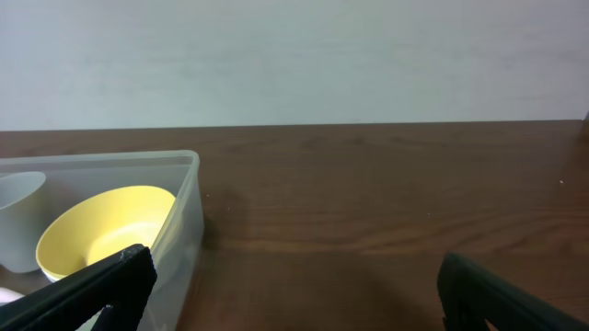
(1) Compute the distance from the fingertips to the yellow bowl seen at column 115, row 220.
Solution: 11.4 inches.
